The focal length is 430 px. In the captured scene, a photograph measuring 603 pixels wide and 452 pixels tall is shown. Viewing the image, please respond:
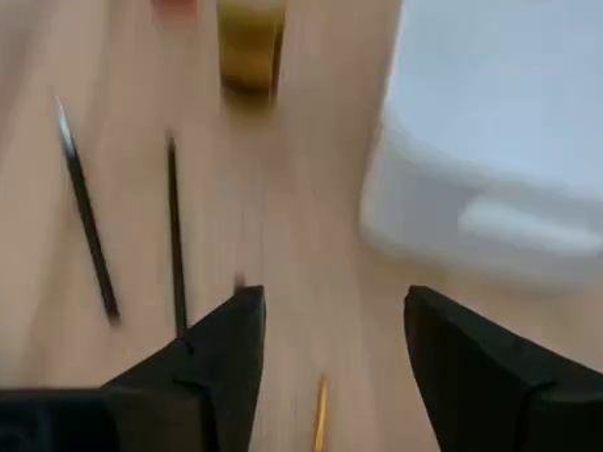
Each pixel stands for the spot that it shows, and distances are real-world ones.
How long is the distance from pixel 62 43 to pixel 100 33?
0.02 m

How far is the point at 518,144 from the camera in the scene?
15.9cm

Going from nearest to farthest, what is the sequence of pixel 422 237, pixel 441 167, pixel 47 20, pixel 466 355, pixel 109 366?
pixel 466 355, pixel 441 167, pixel 109 366, pixel 422 237, pixel 47 20

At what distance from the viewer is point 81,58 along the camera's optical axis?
260 millimetres

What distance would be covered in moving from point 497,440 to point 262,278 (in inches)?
5.80

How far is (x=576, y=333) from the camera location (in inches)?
8.31

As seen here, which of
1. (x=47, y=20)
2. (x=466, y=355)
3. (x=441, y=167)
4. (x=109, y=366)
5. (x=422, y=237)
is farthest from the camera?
(x=47, y=20)

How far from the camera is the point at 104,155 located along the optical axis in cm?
22.8

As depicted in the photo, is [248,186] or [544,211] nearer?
[544,211]

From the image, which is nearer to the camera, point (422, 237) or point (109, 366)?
point (109, 366)

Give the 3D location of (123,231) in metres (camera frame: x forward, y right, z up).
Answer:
(0.207, -0.088, -0.003)

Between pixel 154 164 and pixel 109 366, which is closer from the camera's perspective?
pixel 109 366

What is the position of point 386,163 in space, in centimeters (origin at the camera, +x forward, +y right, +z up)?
(17.0, 3.4, 2.5)

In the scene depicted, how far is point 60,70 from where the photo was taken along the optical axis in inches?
9.96

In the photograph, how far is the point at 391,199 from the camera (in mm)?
185

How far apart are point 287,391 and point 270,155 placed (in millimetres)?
127

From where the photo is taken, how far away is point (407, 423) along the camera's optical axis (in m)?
0.18

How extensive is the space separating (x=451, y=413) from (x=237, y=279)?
136 millimetres

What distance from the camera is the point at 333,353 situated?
7.55 inches

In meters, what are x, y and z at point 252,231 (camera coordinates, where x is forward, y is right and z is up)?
(0.216, -0.025, -0.003)

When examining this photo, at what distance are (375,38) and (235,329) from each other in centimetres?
28.0

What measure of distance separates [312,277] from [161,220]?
81 millimetres

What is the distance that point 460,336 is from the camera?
7.7cm
